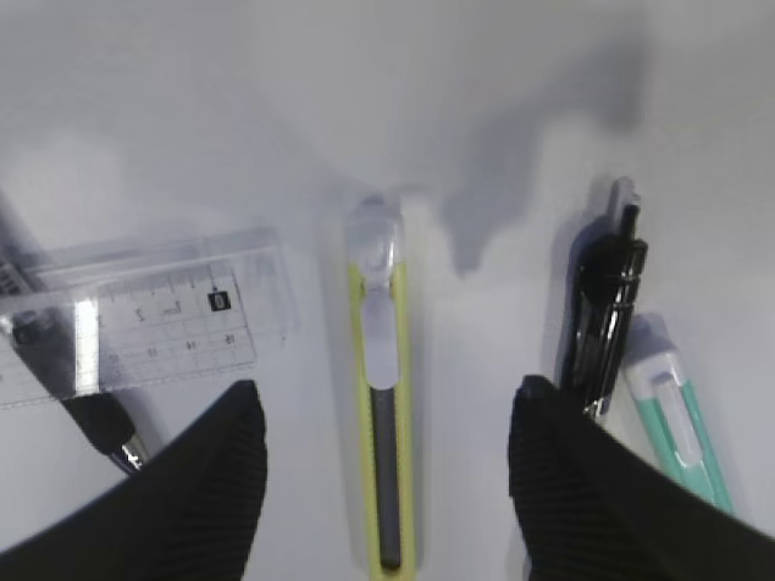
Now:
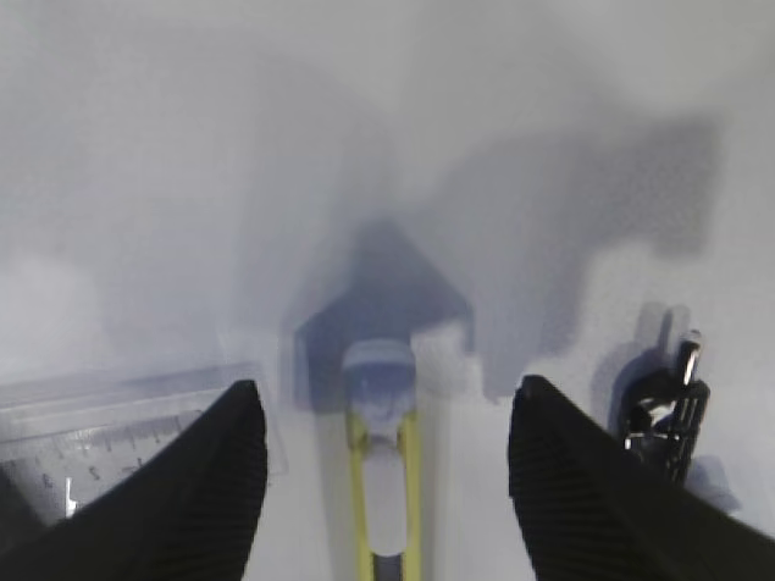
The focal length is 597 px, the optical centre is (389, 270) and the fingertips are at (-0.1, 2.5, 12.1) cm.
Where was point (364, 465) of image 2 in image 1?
[361, 308]
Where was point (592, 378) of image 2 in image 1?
[552, 244]
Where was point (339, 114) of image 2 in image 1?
out of view
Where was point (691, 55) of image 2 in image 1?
out of view
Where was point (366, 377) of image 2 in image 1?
[362, 233]
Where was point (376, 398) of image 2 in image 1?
[371, 253]
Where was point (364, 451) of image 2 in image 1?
[361, 296]
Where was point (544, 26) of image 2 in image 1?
out of view
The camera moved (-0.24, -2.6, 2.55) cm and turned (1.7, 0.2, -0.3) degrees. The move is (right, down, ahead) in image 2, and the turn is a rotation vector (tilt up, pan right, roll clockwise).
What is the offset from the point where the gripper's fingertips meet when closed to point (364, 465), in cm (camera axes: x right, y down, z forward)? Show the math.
In image 1: (361, 308)
Lens distortion: small
Without the rotation = (361, 308) rotated by (-1.7, -0.2, 0.3) degrees = (359, 326)
Parallax in y = 326 - 465 = -139 px
Pixels from centre = 326 - 270 = 56 px
Depth = (focal length × move down - pixels from centre × move ahead) / parallax = (597 × (-2.6) - 56 × 2.55) / (-139) = (-1552.2 - 142.8) / (-139) = -1695 / (-139) = 12.2 cm
Right of the camera = (x - centre x) × depth / focal length = (364 - 389) × 12.2 / 597 = -0.5 cm
Down from the camera = (y - centre y) × depth / focal length = (465 - 270) × 12.2 / 597 = 4.0 cm
Offset = (right, down, depth) - fingertips = (-0.5, 4.0, 12.2) - (-0.1, 2.5, 12.1) = (-0.4, 1.5, 0.1) cm
Between the fingers? maybe
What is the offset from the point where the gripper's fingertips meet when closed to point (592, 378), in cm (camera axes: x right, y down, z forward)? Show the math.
In image 1: (552, 244)
Lens distortion: small
Without the rotation = (552, 244) rotated by (-1.7, -0.2, 0.3) degrees = (550, 263)
Parallax in y = 263 - 378 = -115 px
Pixels from centre = 263 - 270 = -7 px
Depth = (focal length × move down - pixels from centre × move ahead) / parallax = (597 × (-2.6) - (-7) × 2.55) / (-115) = (-1552.2 - (-17.85)) / (-115) = -1534.35 / (-115) = 13.3 cm
Right of the camera = (x - centre x) × depth / focal length = (592 - 389) × 13.3 / 597 = 4.5 cm
Down from the camera = (y - centre y) × depth / focal length = (378 - 270) × 13.3 / 597 = 2.4 cm
Offset = (right, down, depth) - fingertips = (4.5, 2.4, 13.3) - (-0.1, 2.5, 12.1) = (4.6, -0.1, 1.2) cm
Between the fingers? maybe
